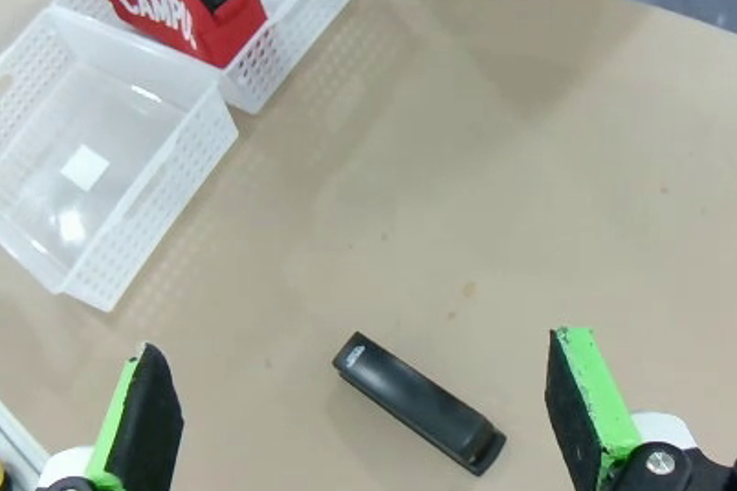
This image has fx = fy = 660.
(1) How long is the stapler physically? Use cm. Return JSON.
Solution: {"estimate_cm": 11.9}
